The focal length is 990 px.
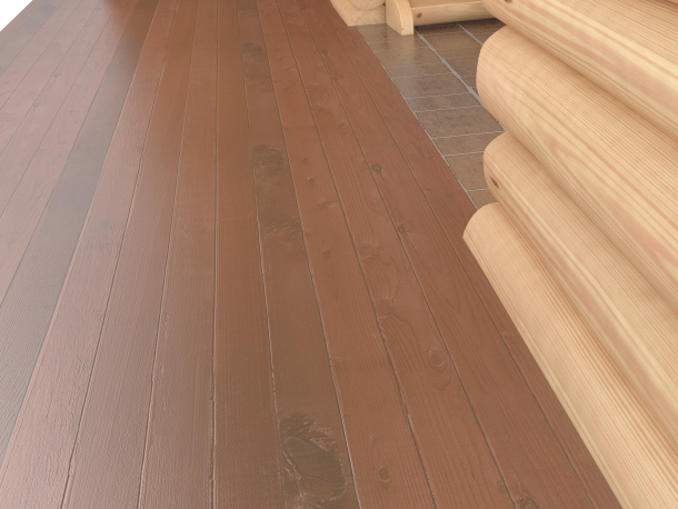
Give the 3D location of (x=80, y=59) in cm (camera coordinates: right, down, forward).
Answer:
(-197, -149, 759)

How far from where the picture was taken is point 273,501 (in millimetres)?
2595

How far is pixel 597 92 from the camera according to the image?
2.76 m

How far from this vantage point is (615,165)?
8.01ft

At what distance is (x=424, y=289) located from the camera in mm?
3636

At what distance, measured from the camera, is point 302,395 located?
3048 millimetres

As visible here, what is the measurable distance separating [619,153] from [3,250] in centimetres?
280

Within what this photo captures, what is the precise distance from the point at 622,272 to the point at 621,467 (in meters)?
0.53

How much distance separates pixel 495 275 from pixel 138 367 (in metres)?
1.30

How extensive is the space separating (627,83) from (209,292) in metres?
1.92

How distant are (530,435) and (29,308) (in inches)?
77.6

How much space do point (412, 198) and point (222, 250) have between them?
3.06ft

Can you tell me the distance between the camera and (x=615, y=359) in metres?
2.66

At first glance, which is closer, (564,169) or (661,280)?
(661,280)

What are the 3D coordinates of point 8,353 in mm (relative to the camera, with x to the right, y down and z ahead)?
(-1121, 336, 3429)

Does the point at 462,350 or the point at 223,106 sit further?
the point at 223,106

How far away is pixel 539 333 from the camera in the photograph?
3.12 meters

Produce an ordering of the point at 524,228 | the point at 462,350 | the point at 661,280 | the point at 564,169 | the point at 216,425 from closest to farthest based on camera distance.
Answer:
the point at 661,280
the point at 564,169
the point at 216,425
the point at 462,350
the point at 524,228

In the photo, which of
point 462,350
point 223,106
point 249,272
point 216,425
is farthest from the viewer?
point 223,106

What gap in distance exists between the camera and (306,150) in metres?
5.21

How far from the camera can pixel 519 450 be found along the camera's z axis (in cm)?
271

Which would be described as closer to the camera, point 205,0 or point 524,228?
point 524,228

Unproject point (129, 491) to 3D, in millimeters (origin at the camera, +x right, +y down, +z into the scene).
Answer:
(-556, 631, 2683)
